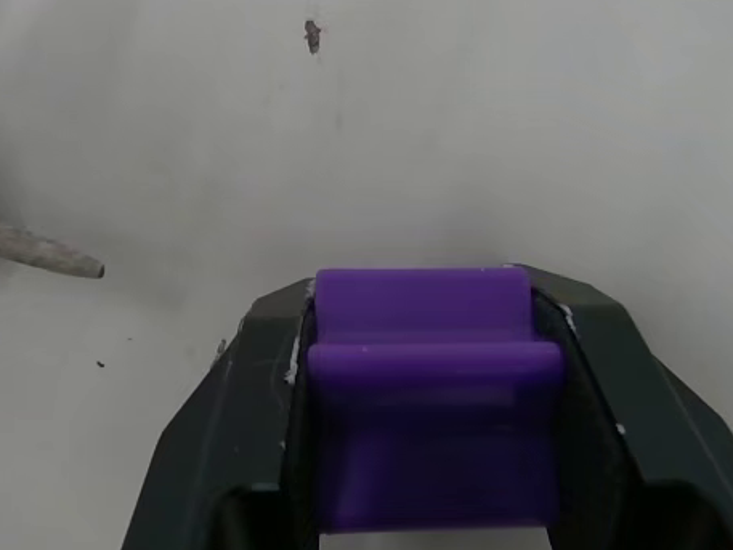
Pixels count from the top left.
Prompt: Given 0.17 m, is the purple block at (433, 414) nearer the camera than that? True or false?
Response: True.

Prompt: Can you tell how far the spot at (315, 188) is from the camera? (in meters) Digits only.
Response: 0.108

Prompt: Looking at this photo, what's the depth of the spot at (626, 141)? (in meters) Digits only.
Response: 0.103

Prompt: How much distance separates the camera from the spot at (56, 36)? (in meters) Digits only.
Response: 0.125

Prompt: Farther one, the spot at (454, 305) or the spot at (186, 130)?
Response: spot at (186, 130)

